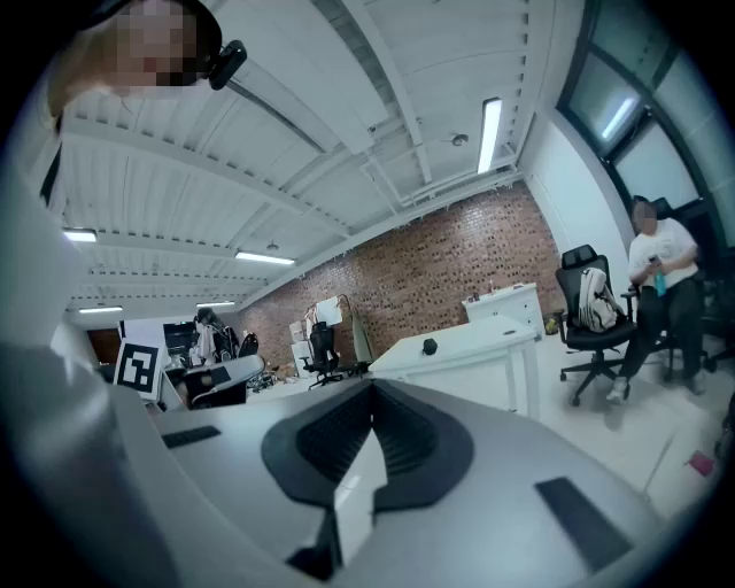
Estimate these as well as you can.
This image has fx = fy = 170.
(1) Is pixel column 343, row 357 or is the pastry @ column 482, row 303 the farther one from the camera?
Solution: No pastry in this image.
